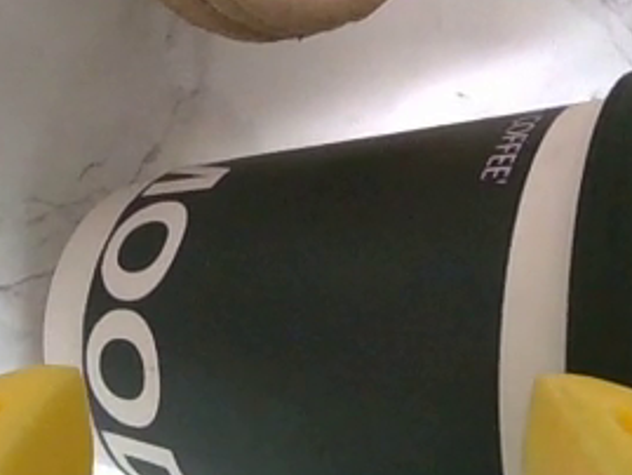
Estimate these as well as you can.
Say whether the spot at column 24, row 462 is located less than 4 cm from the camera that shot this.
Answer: nope
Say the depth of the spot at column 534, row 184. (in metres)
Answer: Depth: 0.118 m.
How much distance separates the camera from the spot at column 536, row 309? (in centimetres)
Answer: I'd say 11.0 cm.
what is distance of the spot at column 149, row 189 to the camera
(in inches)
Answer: Somewhere near 7.1 in.
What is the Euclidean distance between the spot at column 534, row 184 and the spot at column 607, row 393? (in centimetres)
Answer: Approximately 3.8 cm.
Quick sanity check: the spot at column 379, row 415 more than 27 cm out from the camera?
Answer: nope
